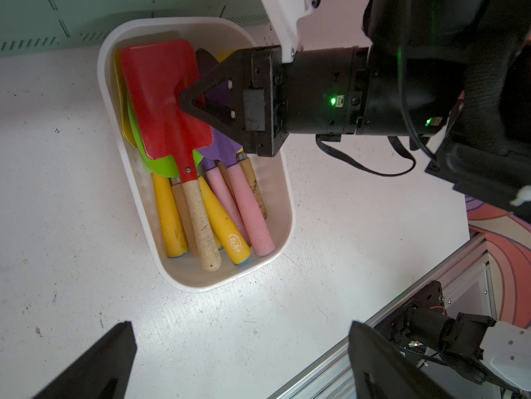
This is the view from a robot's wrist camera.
<question>What distance separates the red shovel at (160,71) from the camera?</question>
<answer>21.6 cm</answer>
<question>the move, not forward, that aims the claw at the red shovel at (160,71)?</question>
<answer>Left by 7.3 cm; up by 9.4 cm</answer>
